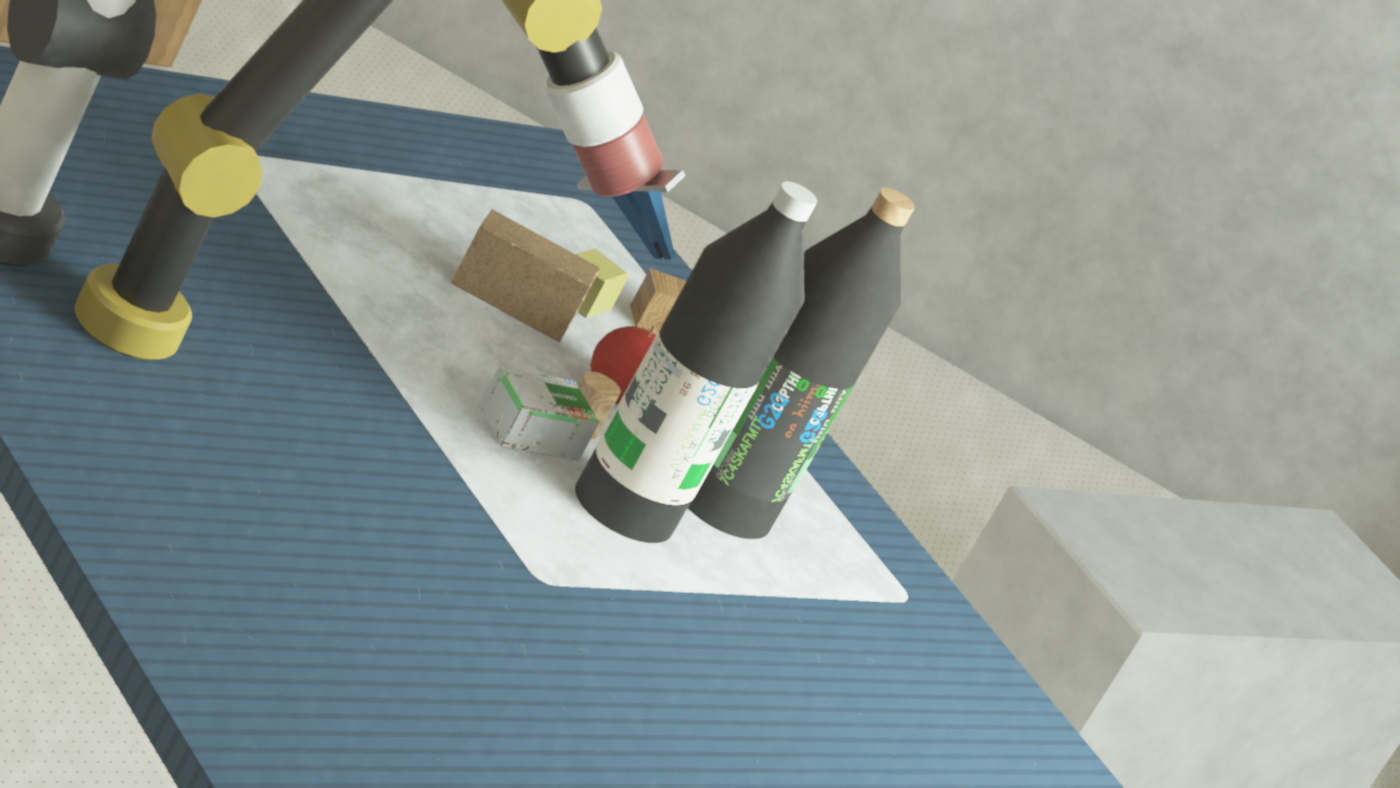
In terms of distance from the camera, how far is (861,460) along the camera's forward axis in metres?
5.432

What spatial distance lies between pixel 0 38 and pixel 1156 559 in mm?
1941

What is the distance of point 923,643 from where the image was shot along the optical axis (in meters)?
3.045

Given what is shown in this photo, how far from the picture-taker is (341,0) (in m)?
2.741

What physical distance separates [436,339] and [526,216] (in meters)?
0.310

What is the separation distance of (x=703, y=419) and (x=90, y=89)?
534 millimetres

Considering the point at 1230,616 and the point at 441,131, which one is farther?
the point at 1230,616

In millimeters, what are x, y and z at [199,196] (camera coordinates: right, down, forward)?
(-372, -147, 2775)

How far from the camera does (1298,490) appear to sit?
5.797 m

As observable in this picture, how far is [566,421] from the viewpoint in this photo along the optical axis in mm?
2998

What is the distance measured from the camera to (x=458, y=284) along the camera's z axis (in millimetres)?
3188

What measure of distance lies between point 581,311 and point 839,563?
34.5cm

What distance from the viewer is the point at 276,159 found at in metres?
3.233

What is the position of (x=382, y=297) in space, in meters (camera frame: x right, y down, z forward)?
(-0.264, -0.080, 3.110)

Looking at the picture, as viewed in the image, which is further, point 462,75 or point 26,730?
point 462,75

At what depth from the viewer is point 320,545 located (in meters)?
2.737

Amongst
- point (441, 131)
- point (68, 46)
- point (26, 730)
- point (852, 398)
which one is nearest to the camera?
point (68, 46)
